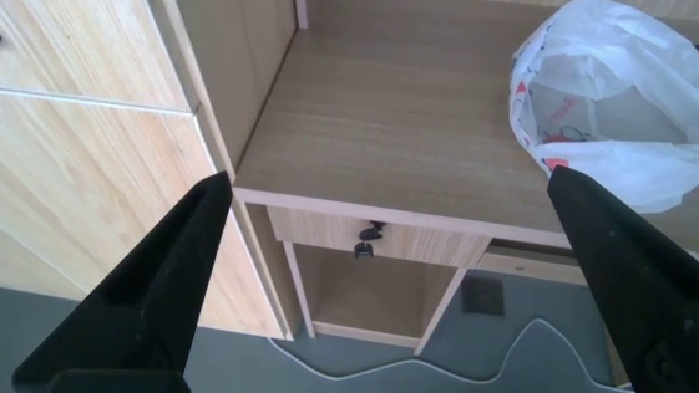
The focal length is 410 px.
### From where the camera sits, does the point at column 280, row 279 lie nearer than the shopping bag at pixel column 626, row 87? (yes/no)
No.

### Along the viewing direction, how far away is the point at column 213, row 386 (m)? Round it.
1.00 metres.

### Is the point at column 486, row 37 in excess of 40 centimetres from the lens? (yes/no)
Yes.

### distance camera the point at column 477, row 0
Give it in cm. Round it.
73 centimetres.

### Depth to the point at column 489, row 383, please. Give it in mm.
1030 millimetres.

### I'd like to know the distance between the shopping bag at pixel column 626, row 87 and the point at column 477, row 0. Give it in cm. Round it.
29 centimetres.

